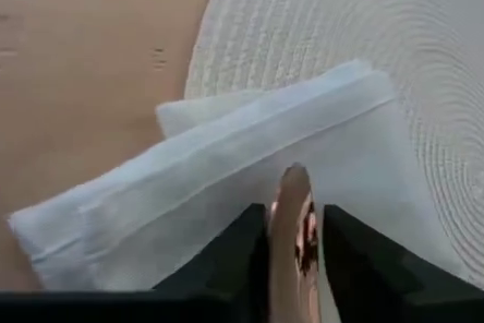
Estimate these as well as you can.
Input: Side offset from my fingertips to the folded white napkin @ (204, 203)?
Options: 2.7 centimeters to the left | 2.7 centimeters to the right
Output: 2.7 centimeters to the left
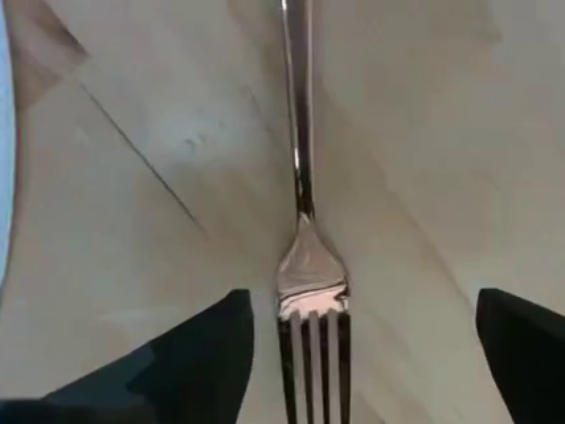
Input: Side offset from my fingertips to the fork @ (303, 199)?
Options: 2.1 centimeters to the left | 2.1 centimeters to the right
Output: 2.1 centimeters to the left
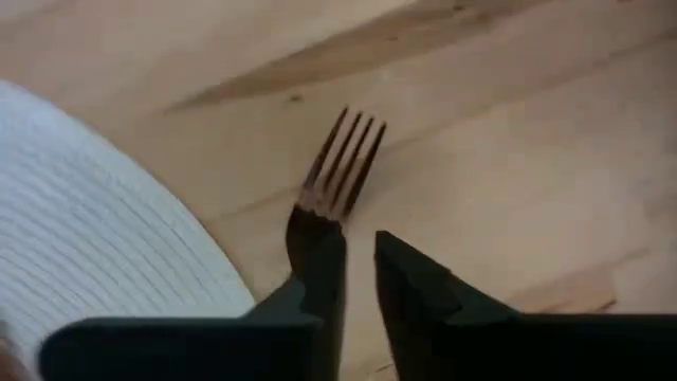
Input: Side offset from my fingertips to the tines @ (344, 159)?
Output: 0.8 centimeters to the left
